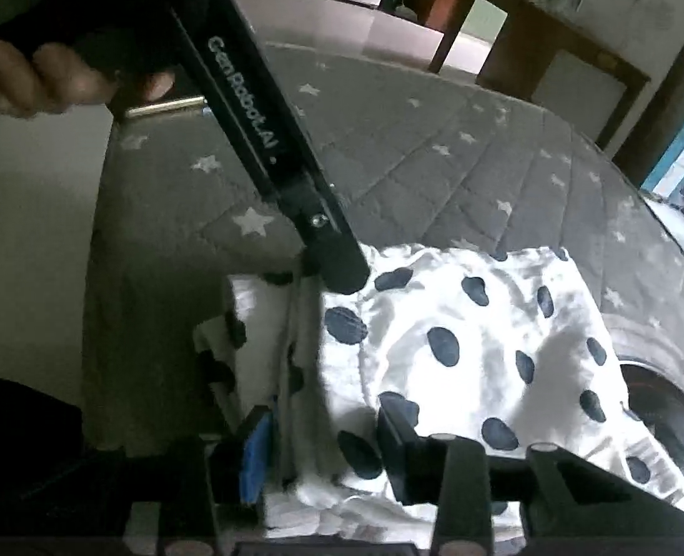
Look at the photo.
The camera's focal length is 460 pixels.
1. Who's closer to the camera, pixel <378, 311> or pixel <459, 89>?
Looks like pixel <378, 311>.
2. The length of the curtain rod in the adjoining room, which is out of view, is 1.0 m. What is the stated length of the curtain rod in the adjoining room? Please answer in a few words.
1.0 m
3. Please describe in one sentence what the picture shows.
A hand-held black gripper device touches a piece of spotted cloth on a grey surface patterned with stars, while a person's fingers are visible at the upper left.
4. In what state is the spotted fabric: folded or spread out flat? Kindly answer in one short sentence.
The spotted fabric is folded.
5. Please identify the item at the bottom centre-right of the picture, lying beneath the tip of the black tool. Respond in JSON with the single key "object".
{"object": "white cloth with dark spots"}
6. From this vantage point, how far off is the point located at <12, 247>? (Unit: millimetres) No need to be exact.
Roughly 967 mm from the viewpoint.
